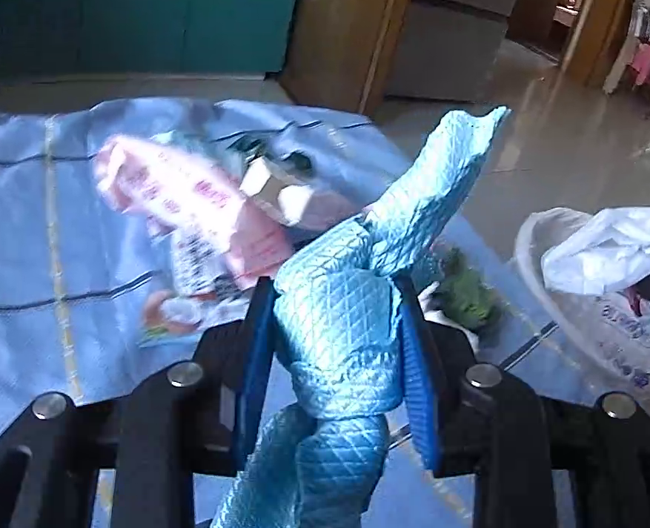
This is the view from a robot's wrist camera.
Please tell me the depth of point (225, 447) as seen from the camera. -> Depth: 71 millimetres.
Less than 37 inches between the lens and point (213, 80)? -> No
